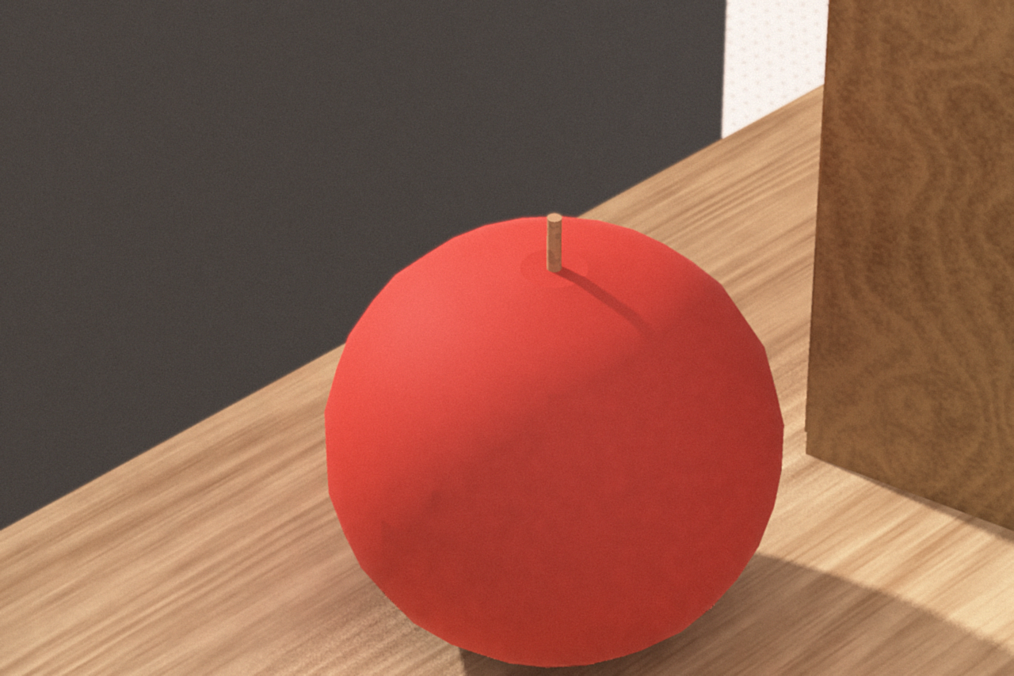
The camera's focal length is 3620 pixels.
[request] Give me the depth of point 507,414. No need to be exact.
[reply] Maybe 59 cm.
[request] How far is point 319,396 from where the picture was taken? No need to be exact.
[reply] The depth is 70 cm.
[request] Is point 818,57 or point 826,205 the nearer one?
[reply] Pretty sure it's point 826,205.
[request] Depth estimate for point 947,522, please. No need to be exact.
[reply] Maybe 67 cm.
